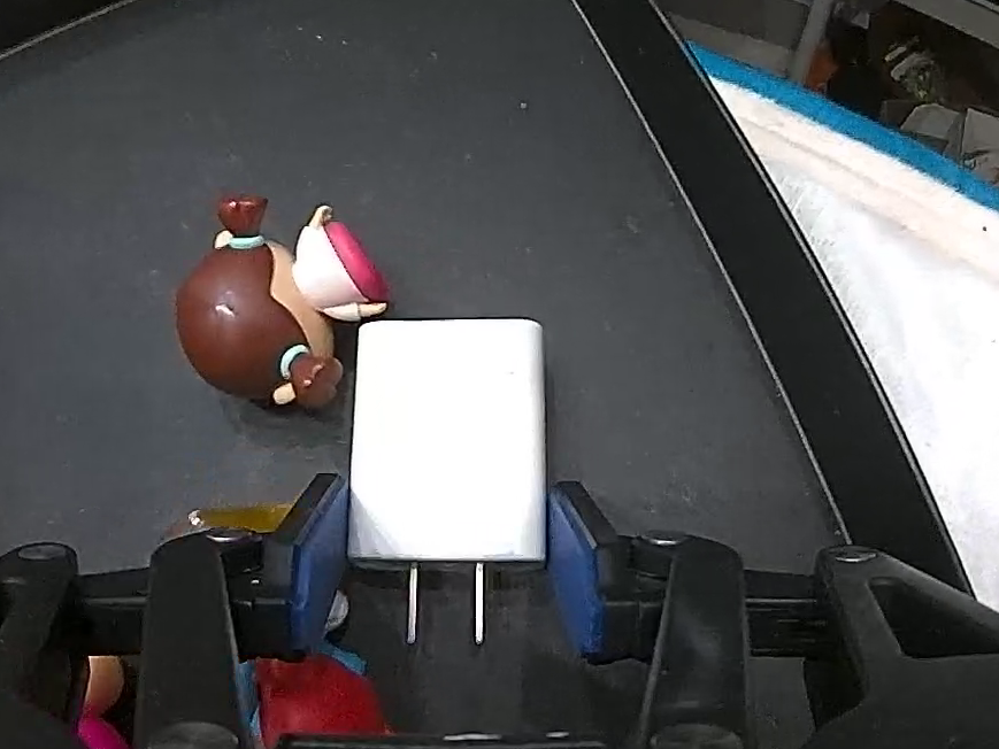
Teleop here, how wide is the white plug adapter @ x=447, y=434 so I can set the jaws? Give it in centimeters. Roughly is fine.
about 3 centimeters
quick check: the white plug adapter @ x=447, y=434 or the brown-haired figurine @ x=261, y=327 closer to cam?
the white plug adapter
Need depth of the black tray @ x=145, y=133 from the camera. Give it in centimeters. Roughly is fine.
about 21 centimeters
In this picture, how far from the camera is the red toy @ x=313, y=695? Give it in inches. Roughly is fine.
about 5 inches
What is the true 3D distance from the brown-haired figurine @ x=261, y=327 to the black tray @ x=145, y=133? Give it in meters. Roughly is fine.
about 0.09 meters
